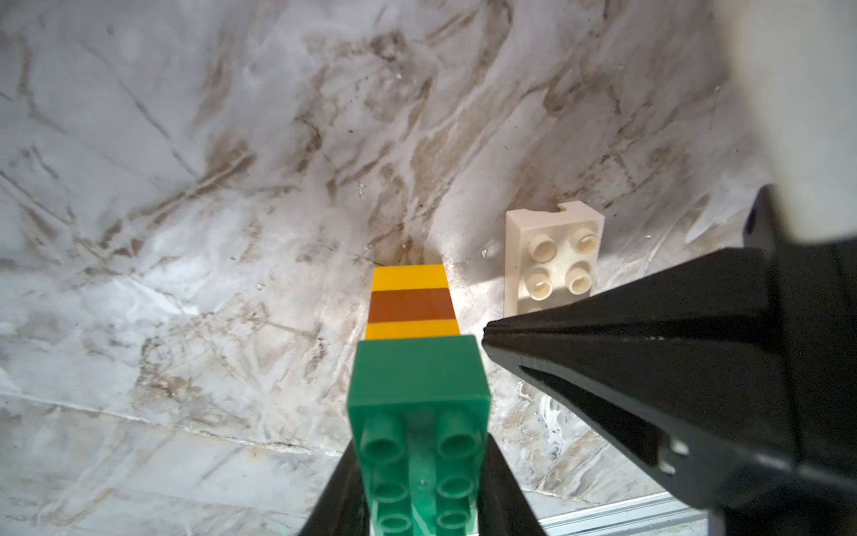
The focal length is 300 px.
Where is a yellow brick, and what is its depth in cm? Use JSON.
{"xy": [394, 278], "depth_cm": 12.6}
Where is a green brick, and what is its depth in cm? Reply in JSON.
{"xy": [418, 393], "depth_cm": 6.8}
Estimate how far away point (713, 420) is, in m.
0.063
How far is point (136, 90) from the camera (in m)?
0.101
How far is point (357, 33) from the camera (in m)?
0.097
